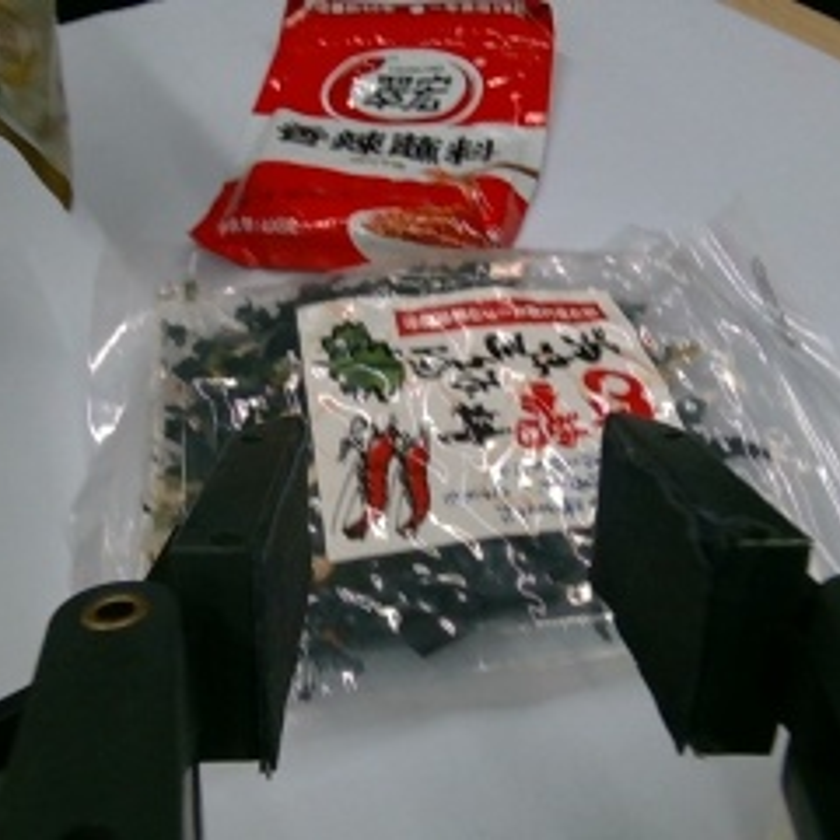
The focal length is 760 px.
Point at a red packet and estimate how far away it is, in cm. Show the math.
Position in the image: (400, 113)
Endpoints: (257, 134), (544, 134)
Apparent span = 544 - 257 = 287 px
Real span: about 14.5 cm
Distance = focal length * real span / apparent span = 760 * 14.5 / 287 = 38.4 cm
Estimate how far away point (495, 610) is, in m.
0.217
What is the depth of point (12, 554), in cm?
25.6
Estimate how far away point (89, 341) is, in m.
0.315
